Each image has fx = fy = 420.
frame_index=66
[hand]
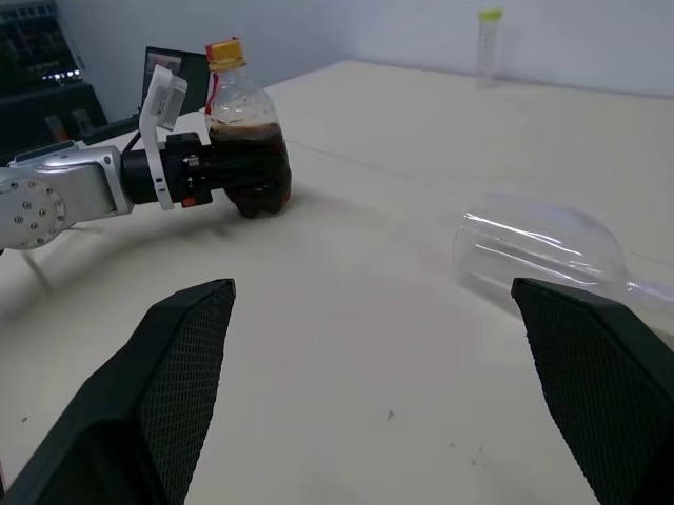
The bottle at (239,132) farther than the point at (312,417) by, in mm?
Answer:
around 140 mm
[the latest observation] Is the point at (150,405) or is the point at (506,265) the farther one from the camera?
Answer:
the point at (506,265)
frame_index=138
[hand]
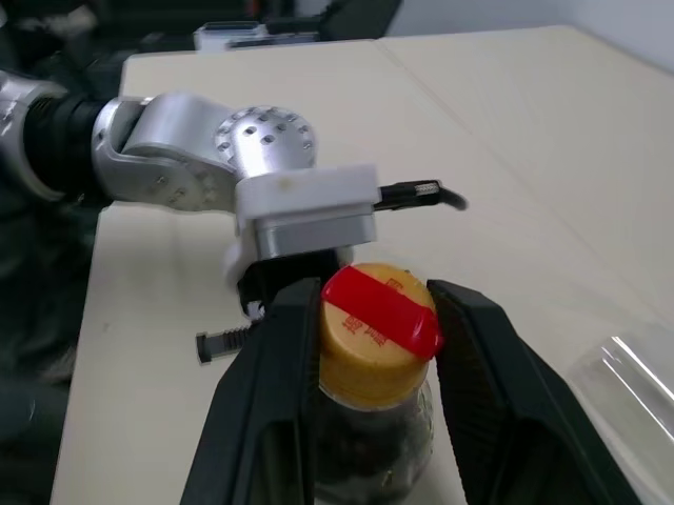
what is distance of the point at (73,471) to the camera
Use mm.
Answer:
around 213 mm
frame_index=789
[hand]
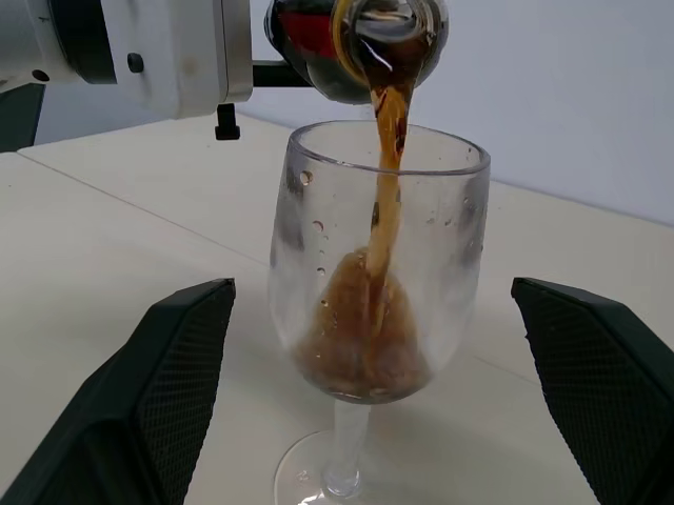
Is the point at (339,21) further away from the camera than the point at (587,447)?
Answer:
yes
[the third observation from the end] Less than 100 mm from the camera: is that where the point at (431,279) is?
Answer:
no
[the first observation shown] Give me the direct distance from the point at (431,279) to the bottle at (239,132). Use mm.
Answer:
around 211 mm
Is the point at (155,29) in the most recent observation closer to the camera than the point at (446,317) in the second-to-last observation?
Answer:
no
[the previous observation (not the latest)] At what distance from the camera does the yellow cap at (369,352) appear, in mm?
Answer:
around 81 mm
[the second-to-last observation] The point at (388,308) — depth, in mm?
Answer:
around 87 mm
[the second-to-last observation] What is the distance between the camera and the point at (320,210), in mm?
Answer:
around 135 mm
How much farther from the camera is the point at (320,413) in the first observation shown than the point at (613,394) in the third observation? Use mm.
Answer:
166 mm
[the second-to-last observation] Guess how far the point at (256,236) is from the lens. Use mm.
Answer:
around 139 mm
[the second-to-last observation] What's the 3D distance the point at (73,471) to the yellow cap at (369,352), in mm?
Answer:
around 215 mm
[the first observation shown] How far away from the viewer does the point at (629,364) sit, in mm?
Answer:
around 63 mm
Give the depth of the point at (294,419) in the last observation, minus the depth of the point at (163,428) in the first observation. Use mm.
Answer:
191 mm
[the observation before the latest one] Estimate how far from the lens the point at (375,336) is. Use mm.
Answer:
around 83 mm
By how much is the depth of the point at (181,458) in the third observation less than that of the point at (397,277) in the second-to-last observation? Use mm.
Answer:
24 mm
